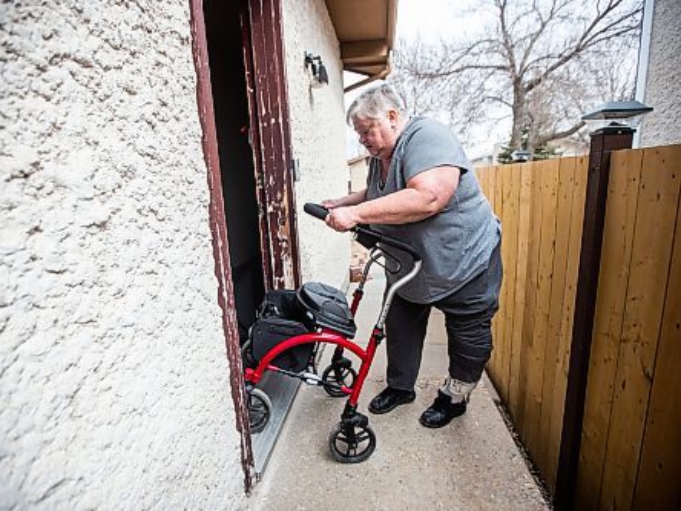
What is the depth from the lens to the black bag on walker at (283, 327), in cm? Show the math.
Edges: (285, 289), (285, 370)
Physical size parallel to the image plane ≈ 36.7 cm
Size in the image = 370 − 289 = 81 px
Focal length ≈ 370 px
Distance from the camera = focal length × physical size ÷ size in the image = 370 × 36.7 ÷ 81 = 167.6 cm
